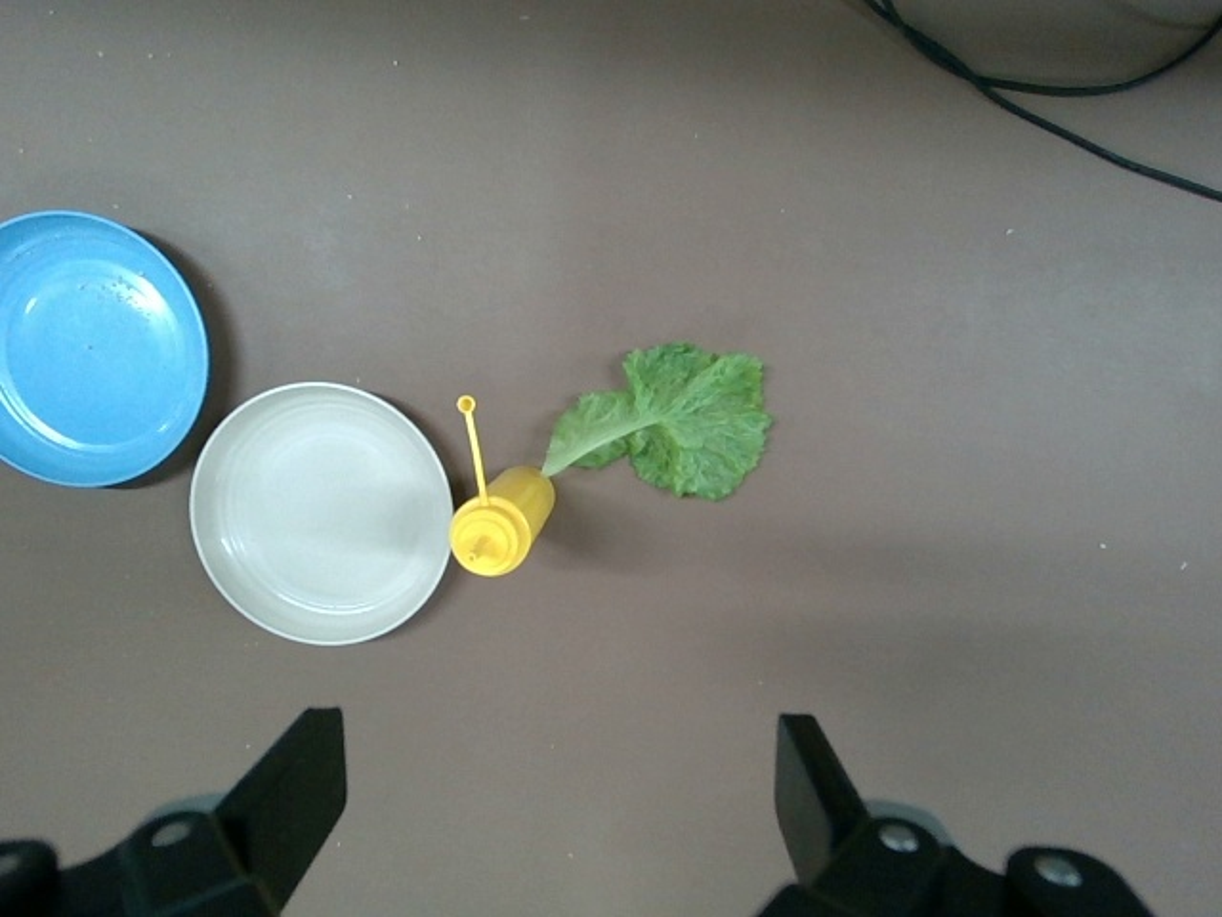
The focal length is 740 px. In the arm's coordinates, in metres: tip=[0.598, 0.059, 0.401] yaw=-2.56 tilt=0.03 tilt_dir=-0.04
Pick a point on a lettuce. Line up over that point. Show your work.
Lettuce: at (678, 421)
Spot straight below the gripper: (610, 488)
Gap right in the image ≈ 0.051 m
Gap up in the image ≈ 0.052 m
Image right, in the arm's axes = (cos(yaw), sin(yaw)) = (cos(-2.56), sin(-2.56)) = (-0.836, -0.549)
Image up, in the arm's axes = (-sin(yaw), cos(yaw)) = (0.549, -0.836)
Move = gap right × image right + gap up × image up = 0.051 × (-0.836, -0.549) + 0.052 × (0.549, -0.836) = (-0.014, -0.071) m
Target = tip + move = (0.598, 0.059) + (-0.014, -0.071) = (0.584, -0.012) m
Length of the move = √((-0.014)² + (-0.071)²) = 0.072 m
Lined up before the move (within 0.02 m)? 0.072 ≥ 0.02, so no
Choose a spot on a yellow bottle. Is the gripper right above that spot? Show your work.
Yellow bottle: at (501, 522)
Spot straight below the gripper: (610, 488)
Gap right in the image ≈ -0.057 m
Gap up in the image ≈ 0.002 m
Image right, in the arm's axes = (cos(yaw), sin(yaw)) = (cos(-2.56), sin(-2.56)) = (-0.836, -0.549)
Image up, in the arm's axes = (-sin(yaw), cos(yaw)) = (0.549, -0.836)
Move = gap right × image right + gap up × image up = -0.057 × (-0.836, -0.549) + 0.002 × (0.549, -0.836) = (0.049, 0.030) m
Target = tip + move = (0.598, 0.059) + (0.049, 0.030) = (0.647, 0.089) m
Length of the move = √(0.049² + 0.030²) = 0.057 m
Lined up (within 0.02 m)? 0.057 ≥ 0.02, so no
